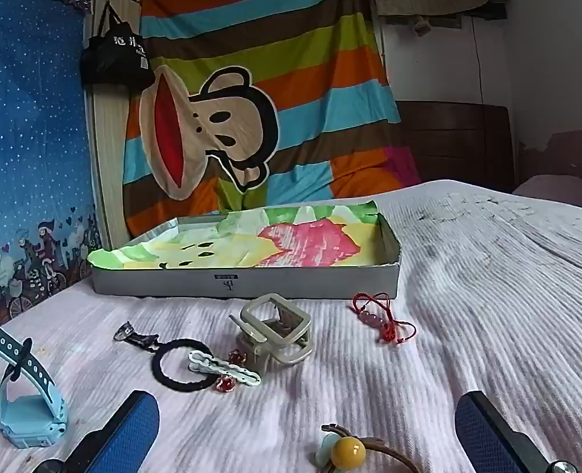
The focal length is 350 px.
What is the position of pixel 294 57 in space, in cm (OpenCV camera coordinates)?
(1.3, -92.7, 163.9)

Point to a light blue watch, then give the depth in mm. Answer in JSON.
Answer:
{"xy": [30, 400], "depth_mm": 181}

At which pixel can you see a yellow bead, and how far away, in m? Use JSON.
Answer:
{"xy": [349, 453], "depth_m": 0.145}

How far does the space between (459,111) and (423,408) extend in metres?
1.80

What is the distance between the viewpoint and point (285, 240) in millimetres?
514

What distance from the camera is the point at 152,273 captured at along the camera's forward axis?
0.34 m

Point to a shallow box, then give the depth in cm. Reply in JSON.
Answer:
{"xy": [244, 280], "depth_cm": 33.0}

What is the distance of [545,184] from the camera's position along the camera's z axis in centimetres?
101.2

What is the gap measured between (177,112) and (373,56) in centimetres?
99.3

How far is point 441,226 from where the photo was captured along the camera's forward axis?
1.525ft

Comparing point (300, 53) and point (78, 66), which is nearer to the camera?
point (78, 66)

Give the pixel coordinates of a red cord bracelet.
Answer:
(381,317)

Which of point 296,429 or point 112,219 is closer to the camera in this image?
point 296,429

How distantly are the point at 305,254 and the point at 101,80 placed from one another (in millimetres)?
1293

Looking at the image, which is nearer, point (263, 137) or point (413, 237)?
point (413, 237)

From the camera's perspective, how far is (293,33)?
5.345 feet

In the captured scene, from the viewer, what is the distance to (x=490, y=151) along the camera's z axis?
1.59 meters

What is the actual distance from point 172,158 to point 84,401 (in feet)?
4.68

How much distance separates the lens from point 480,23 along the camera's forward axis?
1.51 meters

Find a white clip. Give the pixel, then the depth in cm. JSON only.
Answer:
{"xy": [203, 365], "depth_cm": 24.3}

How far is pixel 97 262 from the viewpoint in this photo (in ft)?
1.25

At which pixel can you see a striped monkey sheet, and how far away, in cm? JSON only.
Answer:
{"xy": [256, 97], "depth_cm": 165.9}

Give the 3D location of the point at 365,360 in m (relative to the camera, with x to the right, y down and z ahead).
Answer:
(0.052, 0.084, 0.227)
